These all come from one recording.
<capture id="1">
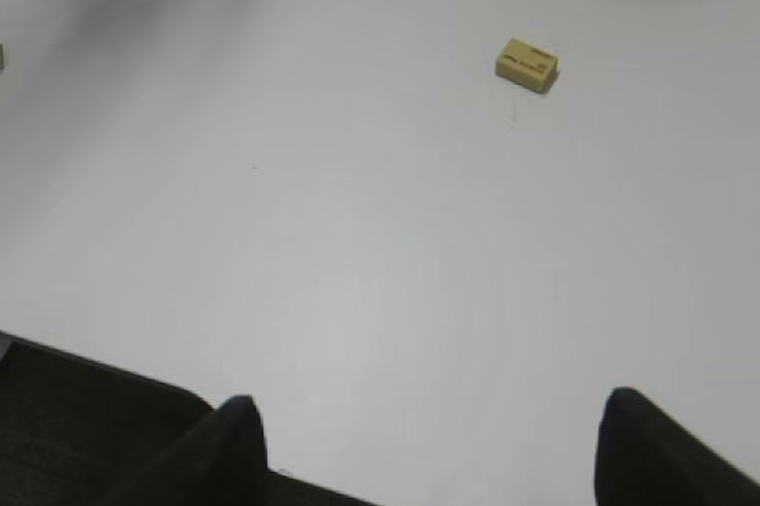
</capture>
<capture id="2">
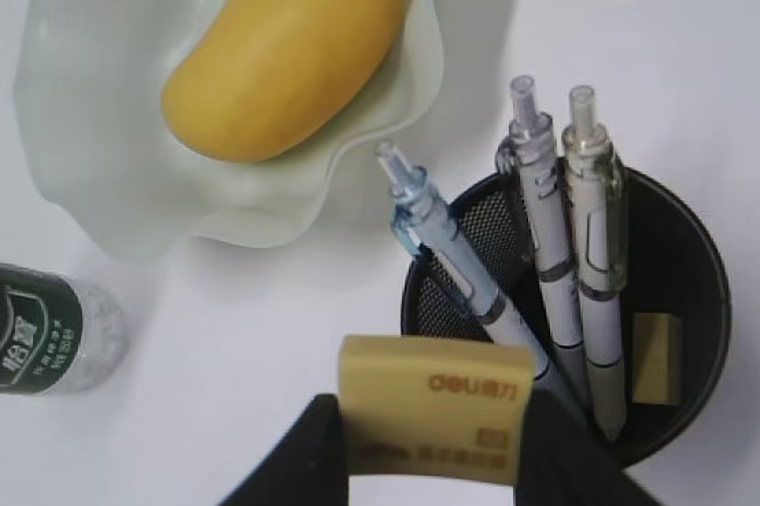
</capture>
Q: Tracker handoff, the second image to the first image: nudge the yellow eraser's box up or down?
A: Up.
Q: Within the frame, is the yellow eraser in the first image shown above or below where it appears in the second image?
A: Above.
